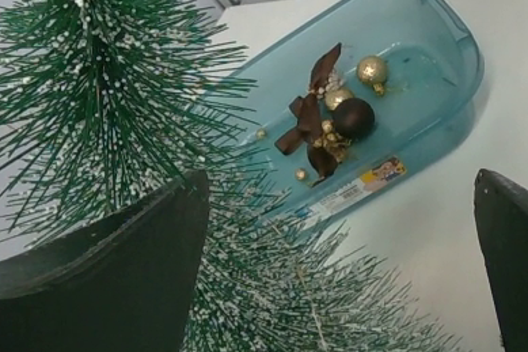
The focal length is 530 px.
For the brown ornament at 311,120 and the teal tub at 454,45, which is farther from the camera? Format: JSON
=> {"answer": "brown ornament"}
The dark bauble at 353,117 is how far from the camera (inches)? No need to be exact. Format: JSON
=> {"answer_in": 23}
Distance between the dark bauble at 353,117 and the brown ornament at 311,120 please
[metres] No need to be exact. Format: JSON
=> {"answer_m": 0.06}
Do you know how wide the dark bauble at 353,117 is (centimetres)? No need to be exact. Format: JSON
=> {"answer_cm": 5}
